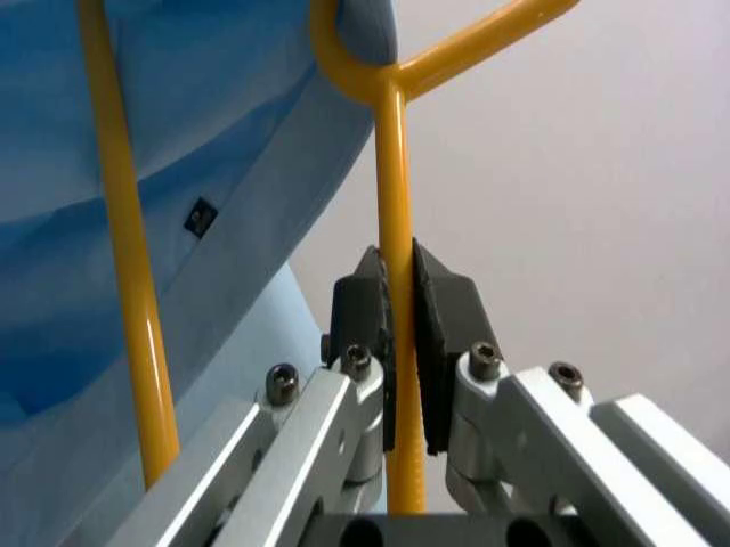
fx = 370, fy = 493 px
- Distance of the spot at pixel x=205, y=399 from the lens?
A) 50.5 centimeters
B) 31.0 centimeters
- A) 50.5 centimeters
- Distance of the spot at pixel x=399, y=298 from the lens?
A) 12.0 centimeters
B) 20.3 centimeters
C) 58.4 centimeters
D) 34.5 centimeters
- A) 12.0 centimeters
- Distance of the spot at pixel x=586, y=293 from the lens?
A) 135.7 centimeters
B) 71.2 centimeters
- B) 71.2 centimeters
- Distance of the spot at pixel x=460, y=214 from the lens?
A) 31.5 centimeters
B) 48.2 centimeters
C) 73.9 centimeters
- C) 73.9 centimeters
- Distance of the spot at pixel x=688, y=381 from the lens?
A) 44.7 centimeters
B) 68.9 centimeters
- B) 68.9 centimeters
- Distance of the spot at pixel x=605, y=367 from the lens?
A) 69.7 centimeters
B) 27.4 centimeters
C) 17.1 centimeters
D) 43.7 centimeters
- A) 69.7 centimeters
